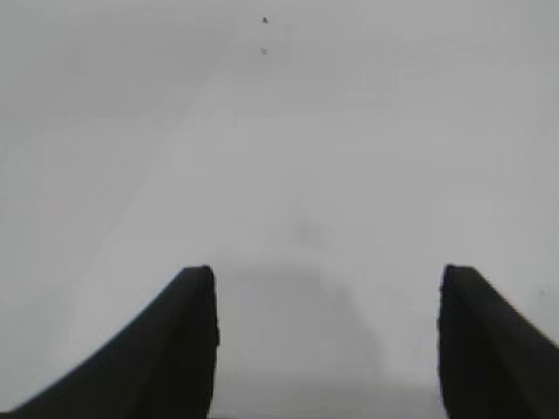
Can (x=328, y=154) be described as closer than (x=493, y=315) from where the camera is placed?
No

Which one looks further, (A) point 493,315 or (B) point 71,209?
(B) point 71,209

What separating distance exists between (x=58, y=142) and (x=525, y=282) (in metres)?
0.262

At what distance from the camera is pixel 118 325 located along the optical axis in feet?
1.196

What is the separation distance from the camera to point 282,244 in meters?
0.358

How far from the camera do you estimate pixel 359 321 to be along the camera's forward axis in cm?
34.7

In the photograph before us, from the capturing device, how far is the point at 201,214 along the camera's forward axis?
1.203 feet

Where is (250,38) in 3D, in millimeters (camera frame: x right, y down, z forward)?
(-17, -97, 378)

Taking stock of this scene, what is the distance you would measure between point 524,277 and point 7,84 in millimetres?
303

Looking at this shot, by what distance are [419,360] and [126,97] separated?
0.213m

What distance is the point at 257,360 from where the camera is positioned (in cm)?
35.1

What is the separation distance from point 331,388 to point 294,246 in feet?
0.241

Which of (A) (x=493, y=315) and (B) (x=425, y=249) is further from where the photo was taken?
(B) (x=425, y=249)

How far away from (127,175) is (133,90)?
49 mm

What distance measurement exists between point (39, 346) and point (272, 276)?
0.126 metres

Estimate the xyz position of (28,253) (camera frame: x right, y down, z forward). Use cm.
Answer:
(-13.4, 2.3, 37.7)

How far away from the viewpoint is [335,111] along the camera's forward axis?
0.364m

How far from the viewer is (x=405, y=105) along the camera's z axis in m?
0.359

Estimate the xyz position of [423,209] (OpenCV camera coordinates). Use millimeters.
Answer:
(75, 0, 350)

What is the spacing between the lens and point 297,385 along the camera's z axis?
1.138 ft

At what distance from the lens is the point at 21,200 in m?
0.383
